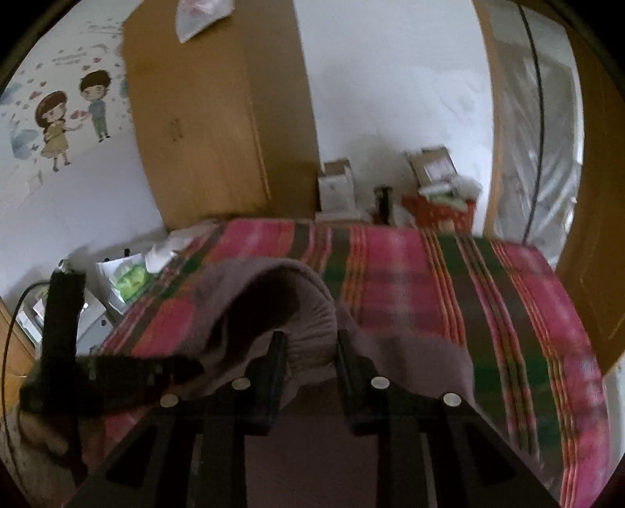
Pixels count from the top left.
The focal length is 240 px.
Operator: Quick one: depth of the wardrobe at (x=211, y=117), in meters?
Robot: 0.72 m
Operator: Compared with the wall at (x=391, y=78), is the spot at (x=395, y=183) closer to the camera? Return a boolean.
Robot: false
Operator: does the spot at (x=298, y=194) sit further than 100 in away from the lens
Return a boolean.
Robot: false
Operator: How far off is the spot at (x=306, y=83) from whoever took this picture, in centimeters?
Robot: 97 cm
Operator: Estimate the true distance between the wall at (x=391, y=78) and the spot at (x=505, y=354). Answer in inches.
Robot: 48 in
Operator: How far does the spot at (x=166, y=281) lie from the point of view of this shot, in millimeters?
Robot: 412 mm
